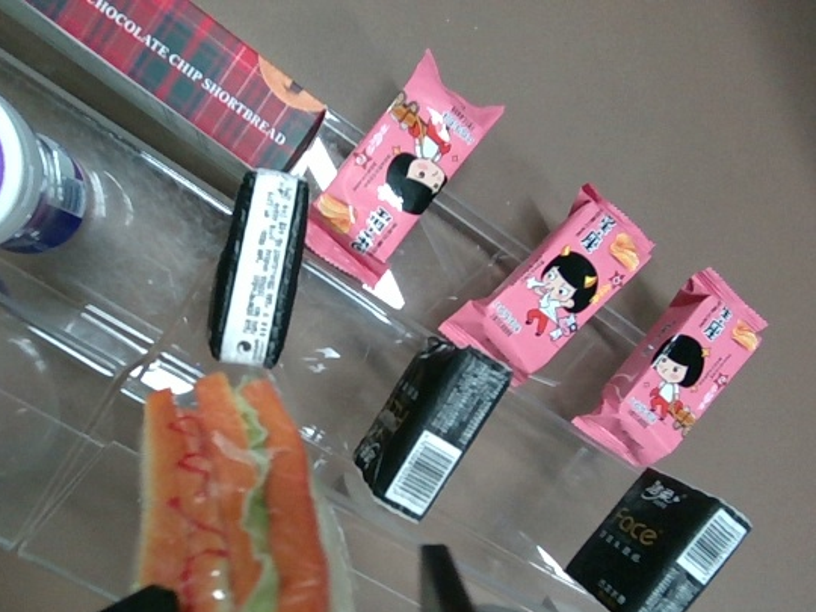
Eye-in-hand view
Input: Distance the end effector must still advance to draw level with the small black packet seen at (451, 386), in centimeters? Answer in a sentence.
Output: To be level with the small black packet seen at (451, 386), the gripper must still advance 8.7 cm.
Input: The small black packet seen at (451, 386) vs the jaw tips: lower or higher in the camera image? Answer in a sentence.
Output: The small black packet seen at (451, 386) is higher in the camera image.
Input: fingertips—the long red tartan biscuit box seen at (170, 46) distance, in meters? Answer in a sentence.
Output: The straight-line distance between the gripper tips and the long red tartan biscuit box seen at (170, 46) is 0.205 m.
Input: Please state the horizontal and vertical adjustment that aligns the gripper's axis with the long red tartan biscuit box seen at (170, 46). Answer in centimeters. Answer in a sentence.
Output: In the tool frame, pointing the fingers straight at the long red tartan biscuit box seen at (170, 46) calls for a shift of 5.9 cm to the left and 17.0 cm up.
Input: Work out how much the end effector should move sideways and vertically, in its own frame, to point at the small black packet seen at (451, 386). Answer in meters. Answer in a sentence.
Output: To line the gripper up with the small black packet seen at (451, 386) in its own frame, it should move 0.055 m to the right and 0.033 m up.
